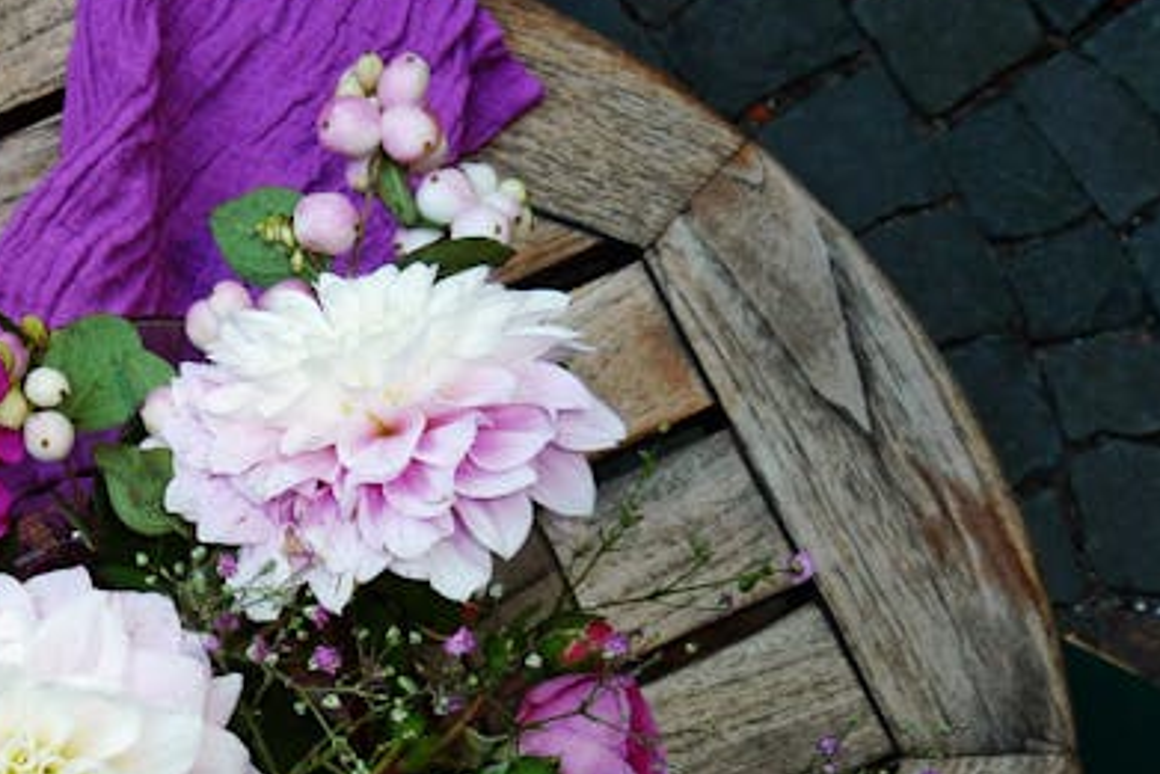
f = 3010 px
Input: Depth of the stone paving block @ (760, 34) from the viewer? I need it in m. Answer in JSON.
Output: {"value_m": 1.579}
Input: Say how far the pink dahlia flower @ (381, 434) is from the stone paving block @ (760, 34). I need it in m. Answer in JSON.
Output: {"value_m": 0.860}
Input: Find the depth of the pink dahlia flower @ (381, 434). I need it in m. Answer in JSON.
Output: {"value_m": 0.810}
